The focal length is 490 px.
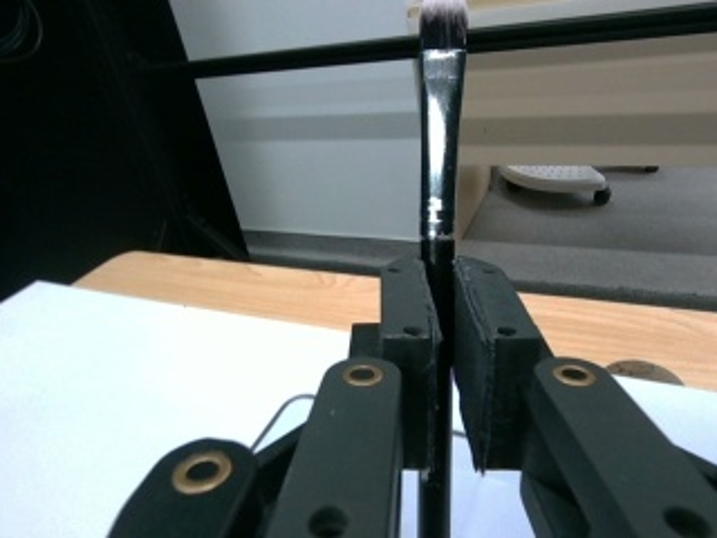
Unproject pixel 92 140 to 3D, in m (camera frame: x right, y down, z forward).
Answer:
(-0.721, -0.352, 1.380)

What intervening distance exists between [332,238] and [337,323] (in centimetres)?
131.5

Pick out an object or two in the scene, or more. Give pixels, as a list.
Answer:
- brush (440, 135)

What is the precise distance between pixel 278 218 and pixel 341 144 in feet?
1.33

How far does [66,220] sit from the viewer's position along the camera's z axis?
1348 millimetres

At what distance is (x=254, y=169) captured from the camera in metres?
1.68

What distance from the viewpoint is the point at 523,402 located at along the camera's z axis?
7.6 centimetres

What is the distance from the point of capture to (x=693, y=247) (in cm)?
136.8

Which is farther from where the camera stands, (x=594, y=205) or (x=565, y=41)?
(x=594, y=205)

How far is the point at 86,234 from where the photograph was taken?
1.40 meters

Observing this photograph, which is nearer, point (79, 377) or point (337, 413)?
point (337, 413)

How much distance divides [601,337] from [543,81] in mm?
1026

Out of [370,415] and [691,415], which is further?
[691,415]

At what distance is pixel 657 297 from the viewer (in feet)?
4.00

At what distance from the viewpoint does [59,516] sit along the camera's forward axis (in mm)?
266

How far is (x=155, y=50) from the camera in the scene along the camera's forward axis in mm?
1303

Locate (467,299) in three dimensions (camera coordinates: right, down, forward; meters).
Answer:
(0.020, 0.006, 0.089)

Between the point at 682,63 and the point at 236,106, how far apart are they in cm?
123.6
